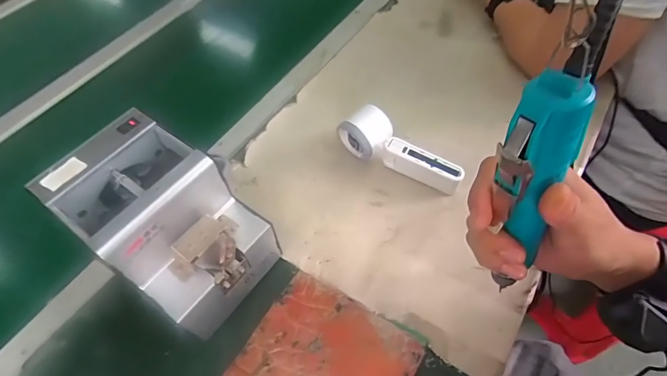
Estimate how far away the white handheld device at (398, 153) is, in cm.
49.9
